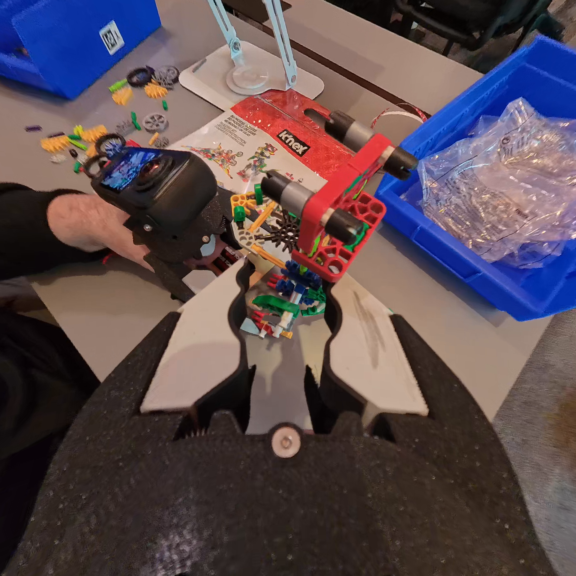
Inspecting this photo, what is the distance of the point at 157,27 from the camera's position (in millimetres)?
489

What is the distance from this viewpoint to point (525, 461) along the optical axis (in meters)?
0.849

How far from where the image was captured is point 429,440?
5.6cm

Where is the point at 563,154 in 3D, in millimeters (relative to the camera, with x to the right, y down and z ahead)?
(316, -154, 277)

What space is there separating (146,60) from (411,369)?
66.6cm

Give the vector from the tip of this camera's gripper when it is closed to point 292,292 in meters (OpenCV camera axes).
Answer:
(0.002, 0.017, 0.000)

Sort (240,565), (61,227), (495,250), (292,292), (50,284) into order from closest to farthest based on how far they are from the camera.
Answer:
1. (240,565)
2. (292,292)
3. (61,227)
4. (495,250)
5. (50,284)

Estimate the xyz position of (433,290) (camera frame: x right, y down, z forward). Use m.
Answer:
(0.176, 0.003, 0.292)

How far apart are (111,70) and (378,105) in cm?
48.7

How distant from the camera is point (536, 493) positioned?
2.686 ft

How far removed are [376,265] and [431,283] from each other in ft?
0.225

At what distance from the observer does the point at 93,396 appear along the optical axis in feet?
0.209

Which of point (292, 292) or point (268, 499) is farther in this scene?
point (292, 292)

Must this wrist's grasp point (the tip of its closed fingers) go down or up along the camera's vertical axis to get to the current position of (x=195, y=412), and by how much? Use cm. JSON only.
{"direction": "down", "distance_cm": 4.7}

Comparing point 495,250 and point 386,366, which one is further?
point 495,250

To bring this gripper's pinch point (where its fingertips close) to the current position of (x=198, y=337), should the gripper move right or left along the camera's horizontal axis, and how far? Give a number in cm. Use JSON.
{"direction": "left", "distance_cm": 3.1}

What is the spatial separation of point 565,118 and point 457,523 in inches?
18.58

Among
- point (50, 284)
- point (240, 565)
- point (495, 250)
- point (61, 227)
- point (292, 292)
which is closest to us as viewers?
point (240, 565)

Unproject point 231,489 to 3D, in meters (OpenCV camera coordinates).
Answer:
(-0.010, 0.037, 0.045)

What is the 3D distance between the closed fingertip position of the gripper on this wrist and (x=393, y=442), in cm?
11.2

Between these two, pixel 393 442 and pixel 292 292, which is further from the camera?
pixel 292 292

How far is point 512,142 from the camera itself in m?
0.286

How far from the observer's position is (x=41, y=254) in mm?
254

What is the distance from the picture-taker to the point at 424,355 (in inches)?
3.03

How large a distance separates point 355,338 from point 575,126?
0.436 metres

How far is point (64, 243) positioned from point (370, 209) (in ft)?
0.973

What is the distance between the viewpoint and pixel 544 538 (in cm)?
77.9
